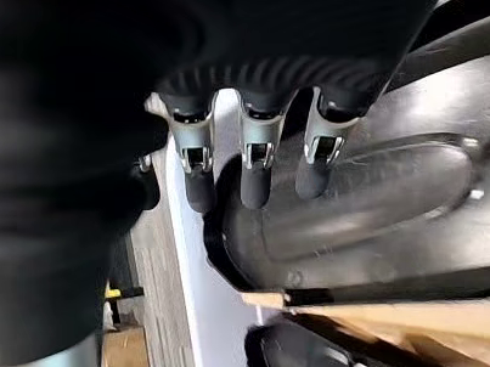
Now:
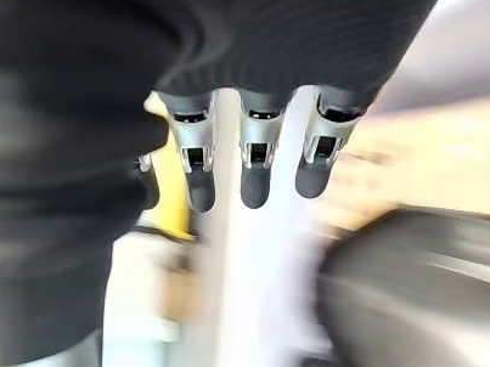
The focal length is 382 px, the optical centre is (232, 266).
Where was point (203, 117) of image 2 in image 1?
on the gripper
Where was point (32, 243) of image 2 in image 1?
on the gripper
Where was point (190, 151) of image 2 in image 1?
on the gripper
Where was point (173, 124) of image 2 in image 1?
on the gripper
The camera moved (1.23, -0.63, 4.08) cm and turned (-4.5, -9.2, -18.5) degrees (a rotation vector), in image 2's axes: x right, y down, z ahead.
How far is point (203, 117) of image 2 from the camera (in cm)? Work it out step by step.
In image 1: it moves with the camera, so can't triangulate
Estimated depth ≈ 13.4 cm
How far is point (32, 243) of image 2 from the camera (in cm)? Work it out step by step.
In image 1: it moves with the camera, so can't triangulate
Estimated depth ≈ 5.2 cm
